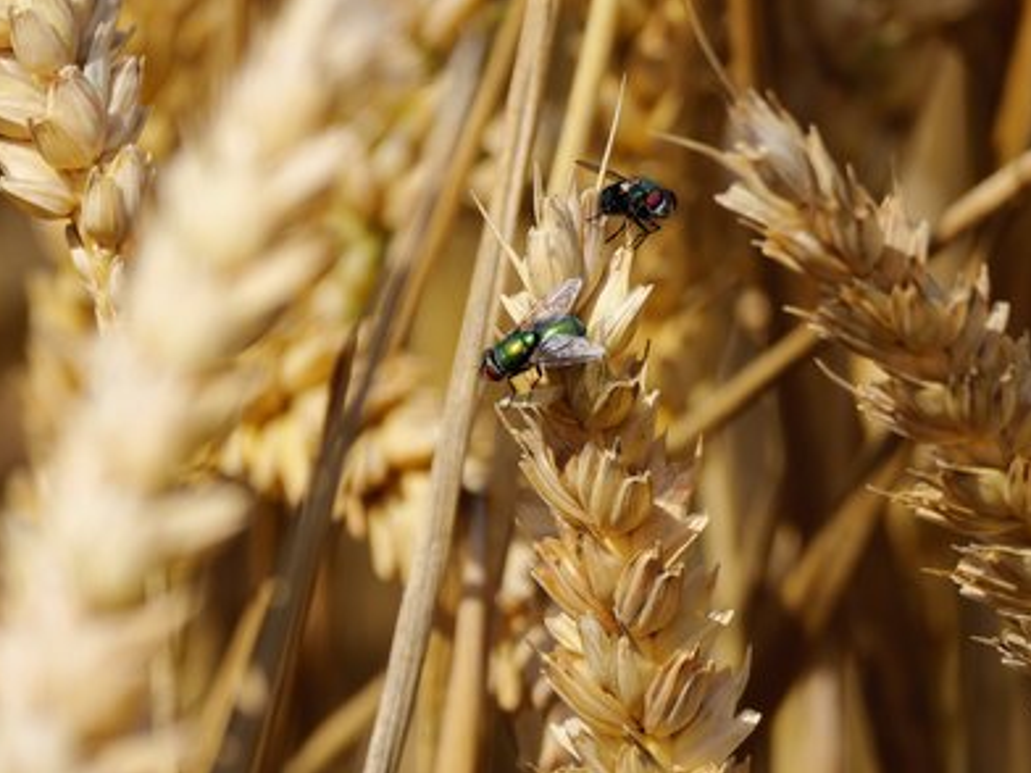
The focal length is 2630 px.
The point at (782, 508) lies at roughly eleven inches from the camera.
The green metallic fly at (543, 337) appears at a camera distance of eight inches.
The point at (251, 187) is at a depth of six inches.
